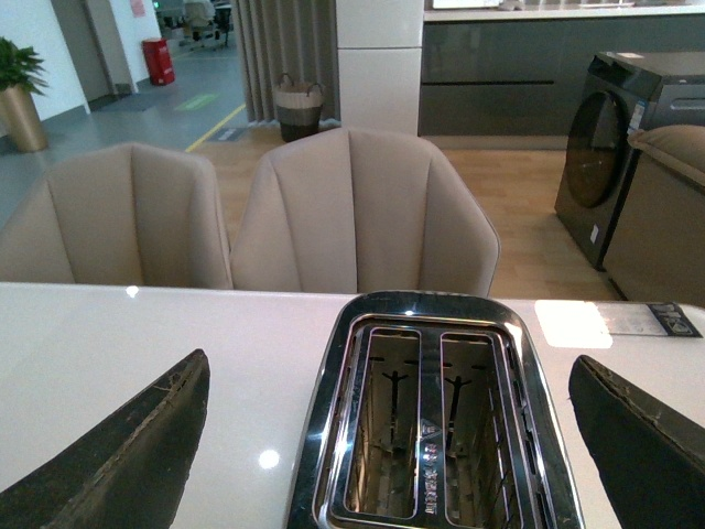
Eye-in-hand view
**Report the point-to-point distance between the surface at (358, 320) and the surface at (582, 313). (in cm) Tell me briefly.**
roughly 45.0 centimeters

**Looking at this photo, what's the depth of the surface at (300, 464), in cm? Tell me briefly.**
I'd estimate 24.6 centimeters.

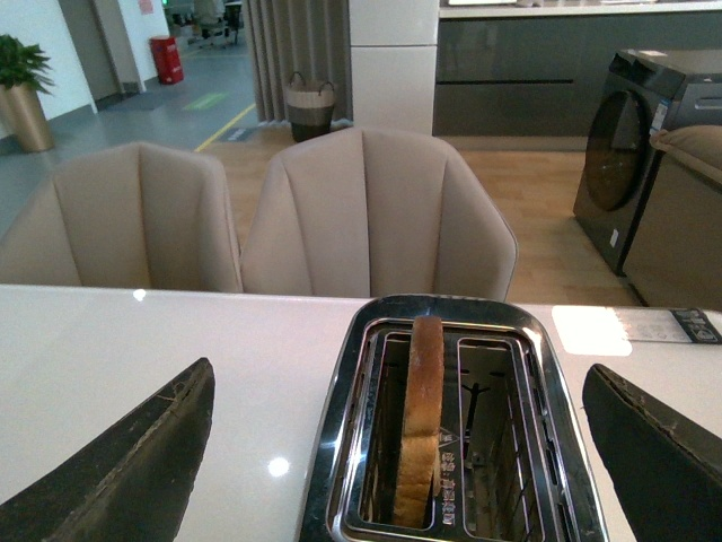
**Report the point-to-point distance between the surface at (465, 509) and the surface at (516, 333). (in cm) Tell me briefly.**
roughly 14.6 centimeters

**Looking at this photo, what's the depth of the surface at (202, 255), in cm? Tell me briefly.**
I'd estimate 78.2 centimeters.

